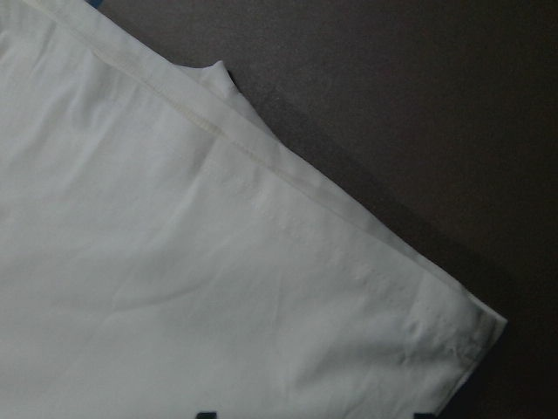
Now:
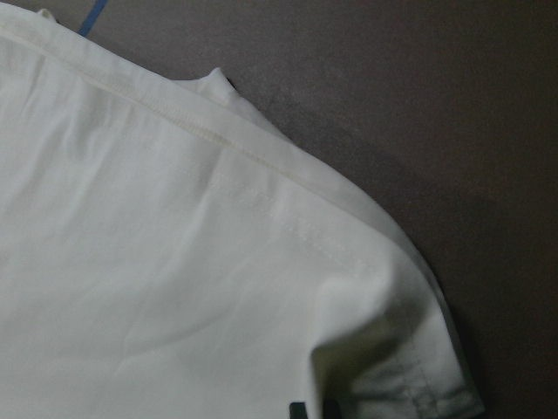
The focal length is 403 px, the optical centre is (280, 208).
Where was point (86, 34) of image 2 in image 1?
[98, 6]
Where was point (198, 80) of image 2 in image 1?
[201, 70]
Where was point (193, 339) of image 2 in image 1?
[174, 303]
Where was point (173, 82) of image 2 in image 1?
[177, 68]
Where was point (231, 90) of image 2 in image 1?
[230, 85]
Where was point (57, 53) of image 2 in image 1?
[68, 21]
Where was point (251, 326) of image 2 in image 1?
[226, 297]
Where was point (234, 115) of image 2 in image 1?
[230, 108]
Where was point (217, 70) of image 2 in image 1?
[220, 62]
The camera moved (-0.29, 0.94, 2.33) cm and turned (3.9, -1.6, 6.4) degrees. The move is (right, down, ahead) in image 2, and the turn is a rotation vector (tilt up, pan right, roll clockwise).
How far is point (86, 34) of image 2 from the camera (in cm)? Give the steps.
Same point in image 1: (98, 6)
Lens distortion: small
Without the rotation = (98, 6) rotated by (-3.9, 1.6, -6.4) degrees = (97, 61)
Disparity in y = 61 - 34 = 27 px
Pixels from centre = 61 - 208 = -147 px
Depth = (focal length * move down - pixels from centre * move ahead) / disparity = (403 * 0.94 - (-147) * 2.33) / 27 = (378.82 - (-342.51)) / 27 = 721.33 / 27 = 26.7 cm
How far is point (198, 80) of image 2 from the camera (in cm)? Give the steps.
Same point in image 1: (201, 70)
Lens distortion: small
Without the rotation = (201, 70) rotated by (-3.9, 1.6, -6.4) degrees = (201, 109)
Disparity in y = 109 - 80 = 29 px
Pixels from centre = 109 - 208 = -99 px
Depth = (focal length * move down - pixels from centre * move ahead) / disparity = (403 * 0.94 - (-99) * 2.33) / 29 = (378.82 - (-230.67)) / 29 = 609.49 / 29 = 21.0 cm
